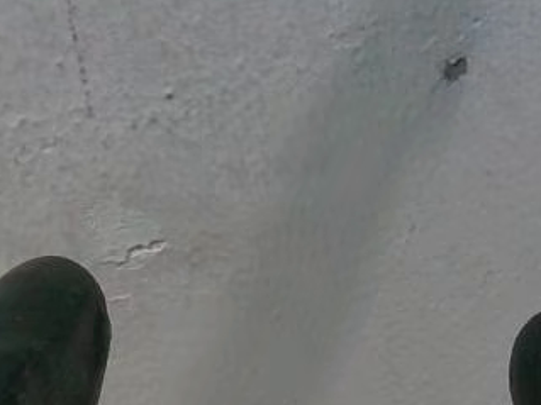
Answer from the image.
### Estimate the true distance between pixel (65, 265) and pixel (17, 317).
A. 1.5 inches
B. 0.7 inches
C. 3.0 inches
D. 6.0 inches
B. 0.7 inches

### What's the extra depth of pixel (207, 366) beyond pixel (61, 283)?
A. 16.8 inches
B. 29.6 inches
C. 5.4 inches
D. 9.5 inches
C. 5.4 inches

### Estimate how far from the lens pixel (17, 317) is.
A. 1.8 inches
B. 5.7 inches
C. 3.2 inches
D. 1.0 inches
C. 3.2 inches

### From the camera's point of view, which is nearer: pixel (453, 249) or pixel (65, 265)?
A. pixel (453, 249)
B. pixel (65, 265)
B. pixel (65, 265)

